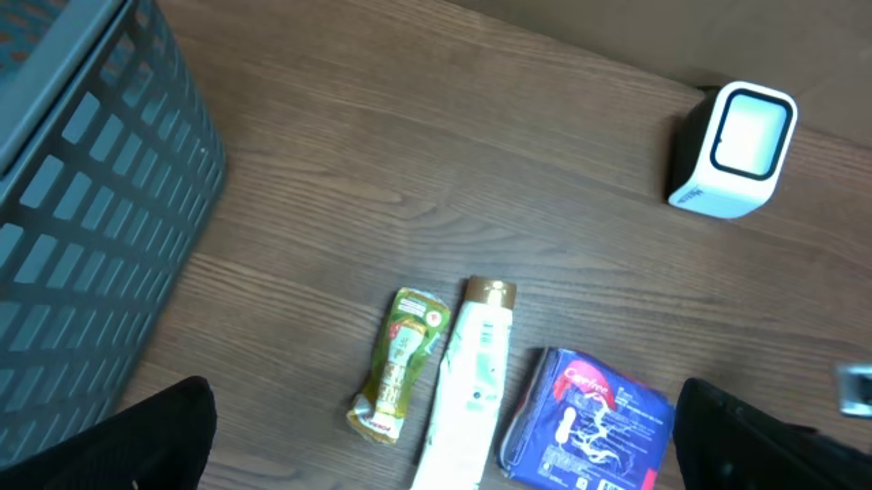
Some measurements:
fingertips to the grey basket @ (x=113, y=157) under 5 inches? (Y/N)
N

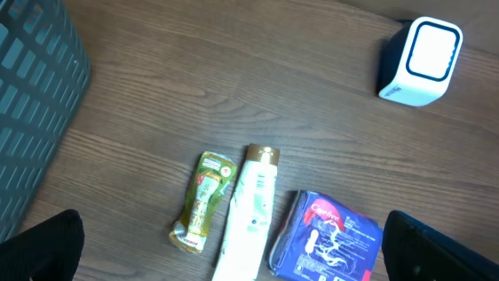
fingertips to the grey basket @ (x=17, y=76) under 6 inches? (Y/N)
N

